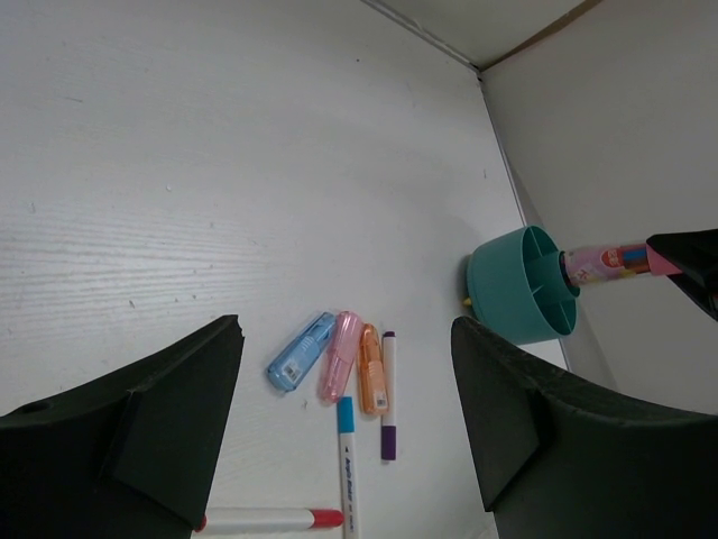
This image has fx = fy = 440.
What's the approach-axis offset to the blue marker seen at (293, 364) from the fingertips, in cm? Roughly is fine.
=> 8 centimetres
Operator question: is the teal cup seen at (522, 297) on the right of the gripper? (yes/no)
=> Yes
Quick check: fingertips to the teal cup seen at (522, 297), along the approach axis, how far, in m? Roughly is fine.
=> 0.22 metres
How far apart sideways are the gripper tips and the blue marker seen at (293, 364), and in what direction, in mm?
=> Left 48 millimetres
